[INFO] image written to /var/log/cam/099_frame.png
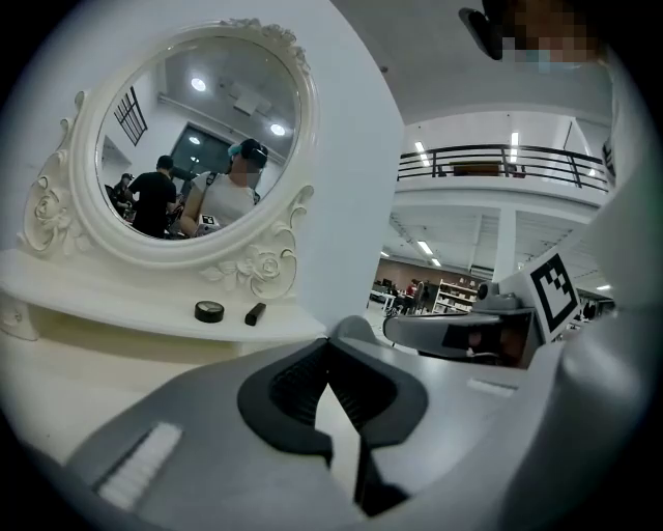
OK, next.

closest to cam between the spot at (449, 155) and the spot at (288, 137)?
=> spot at (288, 137)
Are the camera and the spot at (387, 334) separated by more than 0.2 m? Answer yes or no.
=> no
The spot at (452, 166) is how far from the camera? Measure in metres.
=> 2.29
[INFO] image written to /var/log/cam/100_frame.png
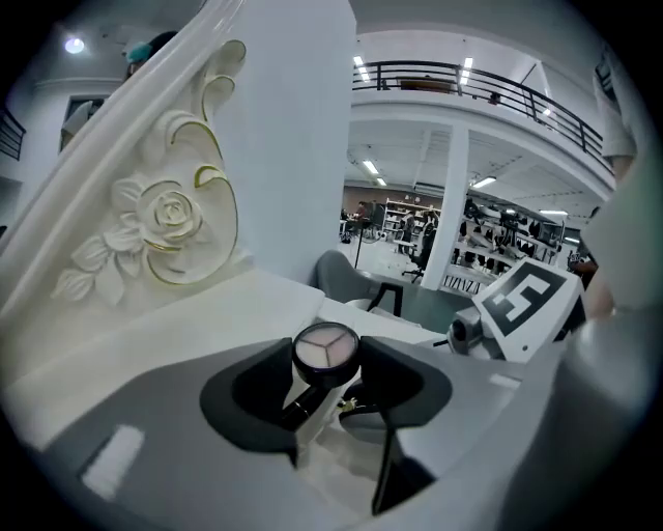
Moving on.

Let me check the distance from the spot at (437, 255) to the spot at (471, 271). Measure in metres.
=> 0.99
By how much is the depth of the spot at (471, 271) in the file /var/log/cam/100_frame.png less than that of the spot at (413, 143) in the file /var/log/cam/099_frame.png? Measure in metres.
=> 0.94
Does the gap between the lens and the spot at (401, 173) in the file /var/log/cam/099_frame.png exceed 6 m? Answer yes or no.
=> no
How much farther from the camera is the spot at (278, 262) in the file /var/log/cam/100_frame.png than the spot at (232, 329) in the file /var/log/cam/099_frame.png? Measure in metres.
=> 0.13
